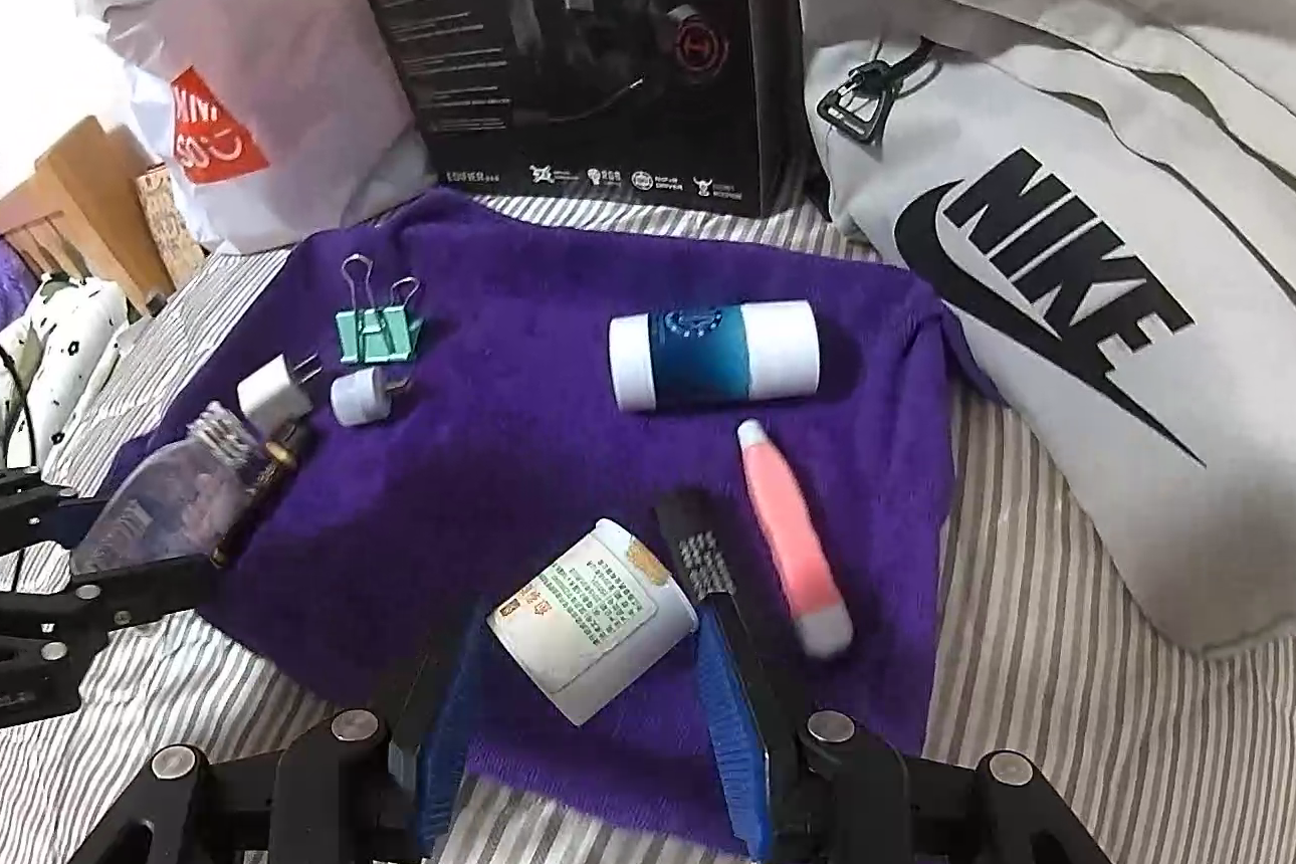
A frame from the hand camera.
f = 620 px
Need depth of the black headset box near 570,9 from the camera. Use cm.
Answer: Its depth is about 23.7 cm.
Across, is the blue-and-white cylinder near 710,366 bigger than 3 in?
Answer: No.
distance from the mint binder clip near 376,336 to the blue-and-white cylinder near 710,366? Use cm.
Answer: Roughly 16.5 cm.
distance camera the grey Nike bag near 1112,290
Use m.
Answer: That's 0.129 m.
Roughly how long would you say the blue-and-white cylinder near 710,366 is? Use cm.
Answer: Somewhere around 7.6 cm.
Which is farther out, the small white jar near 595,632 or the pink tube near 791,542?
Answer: That would be the pink tube.
